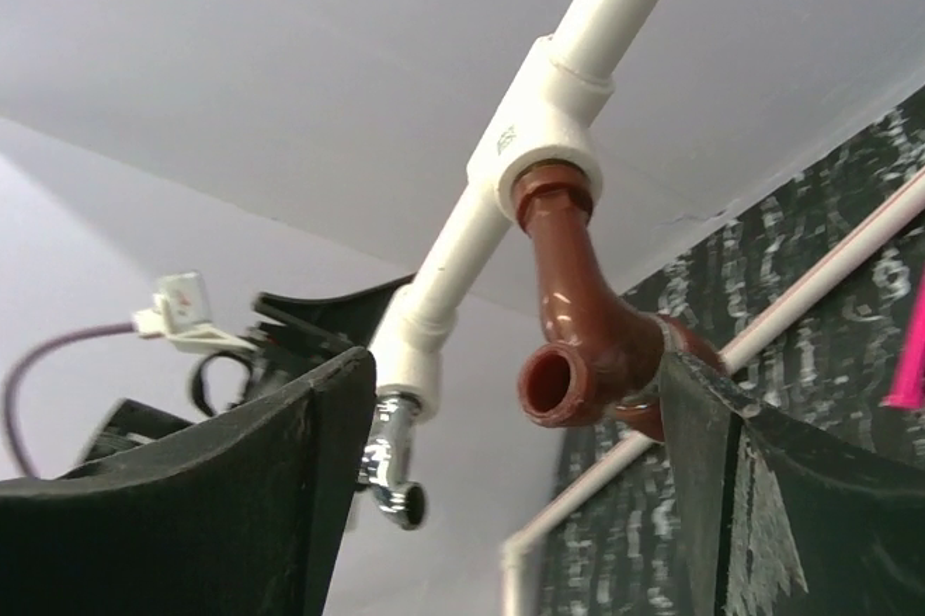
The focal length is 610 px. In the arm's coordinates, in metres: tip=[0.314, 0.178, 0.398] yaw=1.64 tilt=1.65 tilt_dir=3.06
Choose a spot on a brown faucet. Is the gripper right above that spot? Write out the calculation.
Brown faucet: pixel (588, 372)
Going straight down, the gripper lands at: (584, 387)
Offset right in the image ≈ 0.000 m
Offset up in the image ≈ 0.005 m
Image right, in the arm's axes = (cos(yaw), sin(yaw)) = (cos(1.64), sin(1.64)) = (-0.069, 0.998)
Image up, in the arm's axes = (-sin(yaw), cos(yaw)) = (-0.998, -0.069)
Move = offset right × image right + offset up × image up = 0.000 × (-0.069, 0.998) + 0.005 × (-0.998, -0.069) = (-0.005, 0.000) m
Target = tip + move = (0.314, 0.178) + (-0.005, 0.000) = (0.309, 0.178) m
Distance to move = √((-0.005)² + 0.000²) = 0.005 m
Lined up (within 0.02 m)? 0.005 < 0.02, so yes
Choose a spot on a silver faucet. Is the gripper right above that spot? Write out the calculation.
Silver faucet: pixel (399, 496)
Going straight down, the gripper lands at: (584, 387)
Offset right in the image ≈ -0.133 m
Offset up in the image ≈ 0.036 m (as if seen from straight overhead; perspective puts the point's pixel below the landing spot)
Image right, in the arm's axes = (cos(yaw), sin(yaw)) = (cos(1.64), sin(1.64)) = (-0.069, 0.998)
Image up, in the arm's axes = (-sin(yaw), cos(yaw)) = (-0.998, -0.069)
Move = offset right × image right + offset up × image up = -0.133 × (-0.069, 0.998) + 0.036 × (-0.998, -0.069) = (-0.027, -0.135) m
Target = tip + move = (0.314, 0.178) + (-0.027, -0.135) = (0.287, 0.043) m
Distance to move = √((-0.027)² + (-0.135)²) = 0.138 m
Lined up (within 0.02 m)? 0.138 ≥ 0.02, so no
